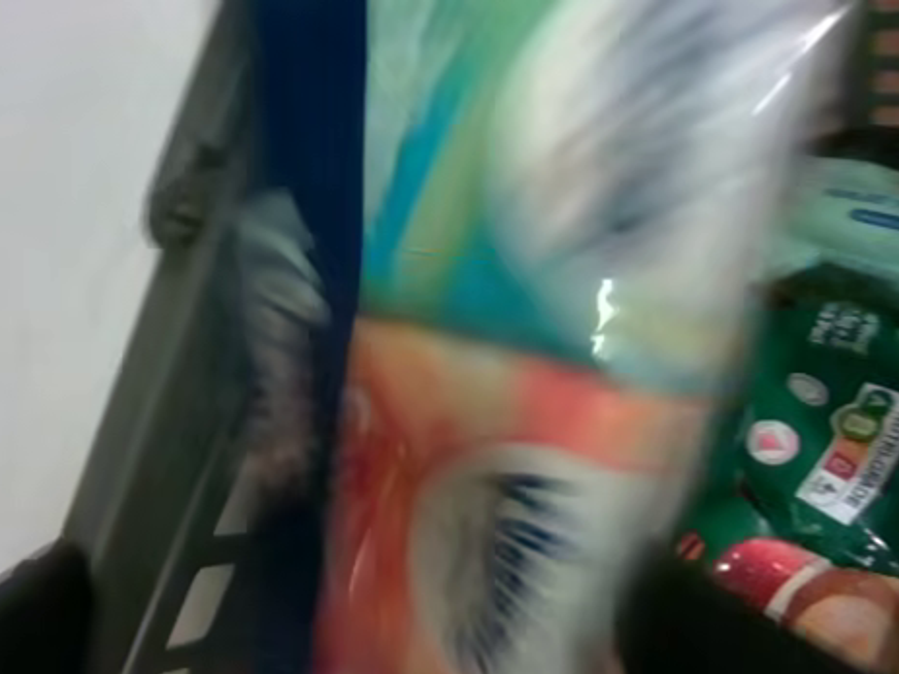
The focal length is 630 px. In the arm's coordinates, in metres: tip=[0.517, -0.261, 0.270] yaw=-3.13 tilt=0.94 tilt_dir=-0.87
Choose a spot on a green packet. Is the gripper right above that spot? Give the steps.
Green packet: pixel (857, 438)
Where the gripper would land: (681, 530)
Error right in the picture ≈ 0.051 m
Error up in the picture ≈ 0.030 m
Picture right, in the arm's axes = (cos(yaw), sin(yaw)) = (cos(-3.13), sin(-3.13)) = (-1.000, -0.012)
Picture up, in the arm's axes = (-sin(yaw), cos(yaw)) = (0.012, -1.000)
Move = error right × picture right + error up × picture up = 0.051 × (-1.000, -0.012) + 0.030 × (0.012, -1.000) = (-0.051, -0.031) m
New position = tip + move = (0.517, -0.261) + (-0.051, -0.031) = (0.466, -0.292) m
Distance to move = √((-0.051)² + (-0.031)²) = 0.060 m
Lined up (within 0.02 m)? 0.060 ≥ 0.02, so no
